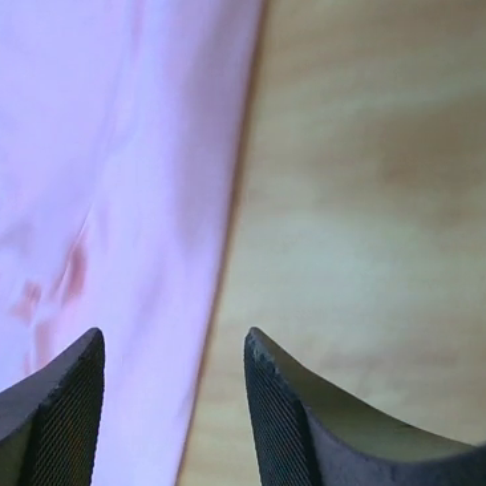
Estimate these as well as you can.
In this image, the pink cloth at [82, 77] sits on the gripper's left.
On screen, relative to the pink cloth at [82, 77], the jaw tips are lower.
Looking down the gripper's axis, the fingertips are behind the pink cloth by 13.7 centimeters.
